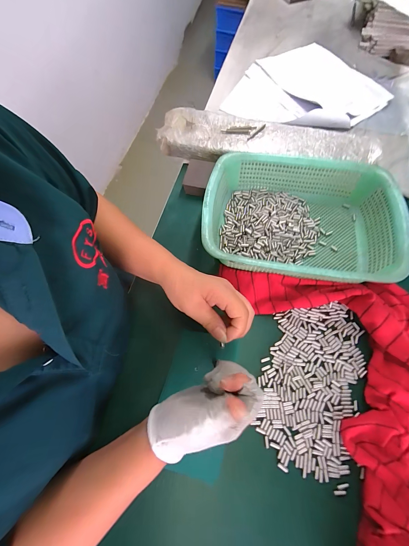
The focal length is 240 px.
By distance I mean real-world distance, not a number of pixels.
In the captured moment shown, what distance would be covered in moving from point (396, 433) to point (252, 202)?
1.288ft

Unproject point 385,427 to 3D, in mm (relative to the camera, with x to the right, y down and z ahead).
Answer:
(225, 192, 304)

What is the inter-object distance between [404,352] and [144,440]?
1.136 feet

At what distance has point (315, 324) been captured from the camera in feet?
1.250

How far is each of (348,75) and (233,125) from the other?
1.331 ft

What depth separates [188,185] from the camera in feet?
1.508

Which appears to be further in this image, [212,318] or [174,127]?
[174,127]

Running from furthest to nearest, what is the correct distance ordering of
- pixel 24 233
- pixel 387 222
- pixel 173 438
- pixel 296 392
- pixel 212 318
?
1. pixel 387 222
2. pixel 296 392
3. pixel 212 318
4. pixel 173 438
5. pixel 24 233

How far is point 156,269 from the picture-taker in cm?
32.7

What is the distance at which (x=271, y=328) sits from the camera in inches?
14.99

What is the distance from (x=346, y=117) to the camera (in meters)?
0.555

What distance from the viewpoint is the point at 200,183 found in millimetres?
455

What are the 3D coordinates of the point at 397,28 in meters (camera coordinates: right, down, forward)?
(0.537, -0.681, 0.678)

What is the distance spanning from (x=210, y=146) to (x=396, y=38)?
2.222 ft

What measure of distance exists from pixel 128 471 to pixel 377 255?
1.432 ft

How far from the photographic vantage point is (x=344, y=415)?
331mm

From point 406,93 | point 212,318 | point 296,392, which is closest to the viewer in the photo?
point 212,318

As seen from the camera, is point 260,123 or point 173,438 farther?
point 260,123

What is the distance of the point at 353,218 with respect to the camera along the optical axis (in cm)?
44.5

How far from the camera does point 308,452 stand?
0.313 m

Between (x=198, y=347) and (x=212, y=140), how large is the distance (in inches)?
15.72

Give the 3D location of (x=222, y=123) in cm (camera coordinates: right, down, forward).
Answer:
(3.7, -31.3, 50.9)

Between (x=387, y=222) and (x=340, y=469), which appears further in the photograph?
(x=387, y=222)
